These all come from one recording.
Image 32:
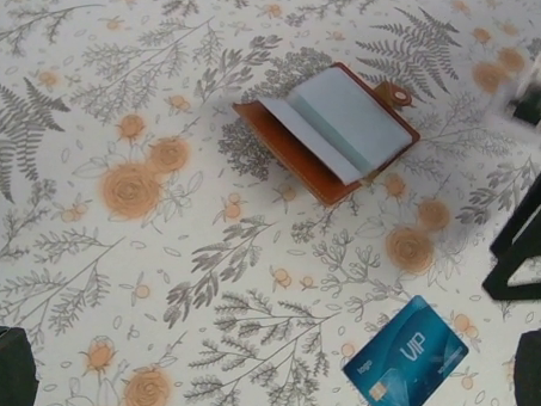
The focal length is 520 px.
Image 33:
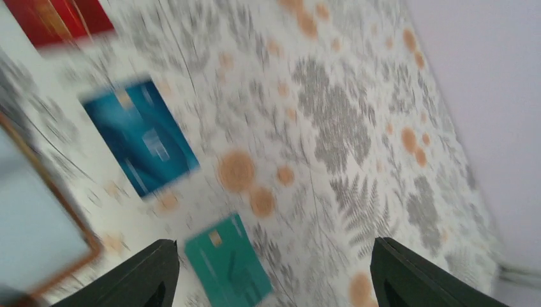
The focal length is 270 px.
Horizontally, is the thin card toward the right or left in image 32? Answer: right
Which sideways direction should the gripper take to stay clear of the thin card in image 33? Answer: right
